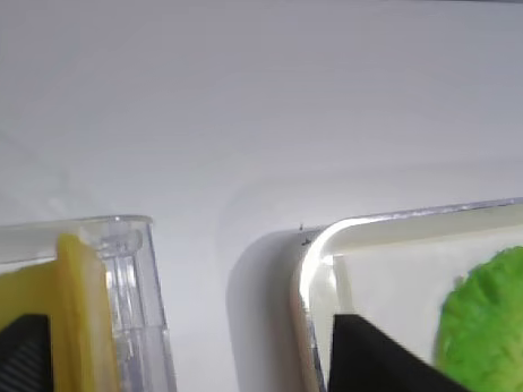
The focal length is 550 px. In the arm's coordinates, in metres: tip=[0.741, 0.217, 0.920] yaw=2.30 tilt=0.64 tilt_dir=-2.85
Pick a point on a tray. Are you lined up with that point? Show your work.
Tray: at (308, 253)
Going straight down, the gripper lands at: (120, 346)
Error right in the picture ≈ 0.068 m
Error up in the picture ≈ 0.034 m
Picture right, in the arm's axes = (cos(yaw), sin(yaw)) = (cos(2.30), sin(2.30)) = (-0.666, 0.746)
Picture up, in the arm's axes = (-sin(yaw), cos(yaw)) = (-0.746, -0.666)
Move = error right × picture right + error up × picture up = 0.068 × (-0.666, 0.746) + 0.034 × (-0.746, -0.666) = (-0.071, 0.028) m
Goal = tip + move = (0.741, 0.217) + (-0.071, 0.028) = (0.670, 0.245) m
Distance to move = √((-0.071)² + 0.028²) = 0.076 m
Lined up (within 0.02 m)? 0.076 ≥ 0.02, so no
